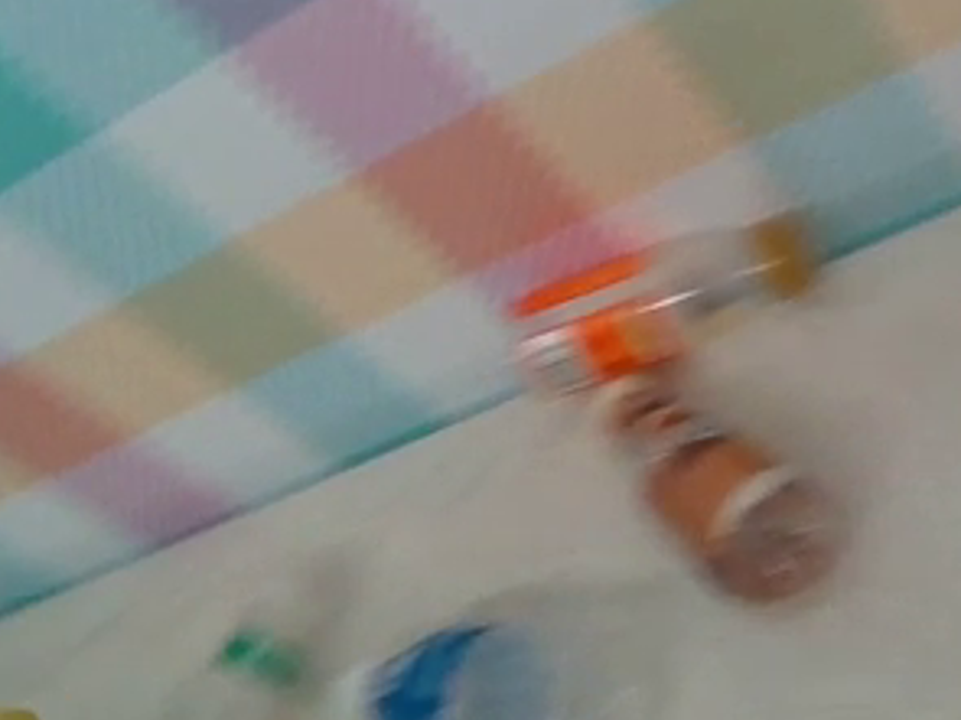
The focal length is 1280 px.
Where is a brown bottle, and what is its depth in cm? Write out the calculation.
Position in the image: (744, 513)
Edges: (669, 527), (752, 444)
Size in the image = sqrt((752 - 669)^2 + (527 - 444)^2) = 117 px
Actual size: about 5.0 cm
Depth = focal length * actual size / size in the image = 1280 * 5.0 / 117 = 54.7 cm
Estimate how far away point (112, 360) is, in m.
0.743
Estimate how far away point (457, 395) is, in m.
0.766
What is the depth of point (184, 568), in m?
0.820
